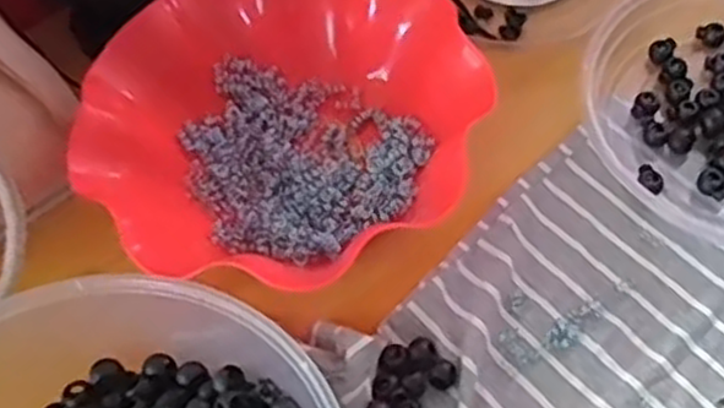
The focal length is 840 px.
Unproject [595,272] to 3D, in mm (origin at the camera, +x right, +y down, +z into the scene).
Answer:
(133, 39, 465)

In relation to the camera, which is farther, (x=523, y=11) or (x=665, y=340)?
(x=523, y=11)

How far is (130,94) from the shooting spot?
0.527 m

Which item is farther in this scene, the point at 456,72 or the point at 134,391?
the point at 456,72

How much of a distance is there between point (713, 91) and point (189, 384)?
1.152 feet

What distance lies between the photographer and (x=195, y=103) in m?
0.550

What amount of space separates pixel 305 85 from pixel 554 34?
167 mm

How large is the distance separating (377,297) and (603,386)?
138mm

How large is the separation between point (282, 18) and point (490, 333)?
24.8 cm

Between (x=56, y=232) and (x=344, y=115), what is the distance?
0.605ft

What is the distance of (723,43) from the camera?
1.732 ft

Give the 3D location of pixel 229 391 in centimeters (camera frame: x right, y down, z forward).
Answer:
(-6.1, 8.8, 40.5)

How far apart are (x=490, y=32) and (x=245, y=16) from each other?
158mm

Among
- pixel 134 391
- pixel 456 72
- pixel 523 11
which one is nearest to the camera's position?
pixel 134 391

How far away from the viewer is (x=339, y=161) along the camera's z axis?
526 millimetres

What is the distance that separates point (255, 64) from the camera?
0.563m

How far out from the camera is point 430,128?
0.517m

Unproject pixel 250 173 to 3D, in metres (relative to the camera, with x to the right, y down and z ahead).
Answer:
(-0.066, -0.018, 0.532)

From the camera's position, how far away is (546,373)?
1.448ft

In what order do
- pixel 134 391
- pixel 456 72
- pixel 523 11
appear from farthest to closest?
1. pixel 523 11
2. pixel 456 72
3. pixel 134 391

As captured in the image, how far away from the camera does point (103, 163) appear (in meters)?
0.495

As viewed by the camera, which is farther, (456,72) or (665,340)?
(456,72)

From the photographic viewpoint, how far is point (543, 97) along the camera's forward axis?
52.1 cm
